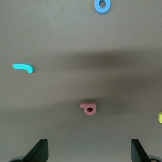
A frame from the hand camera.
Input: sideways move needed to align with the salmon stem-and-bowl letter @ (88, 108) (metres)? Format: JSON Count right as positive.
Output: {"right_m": -0.011}
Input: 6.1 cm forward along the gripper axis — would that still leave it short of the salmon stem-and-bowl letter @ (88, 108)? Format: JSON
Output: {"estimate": true}
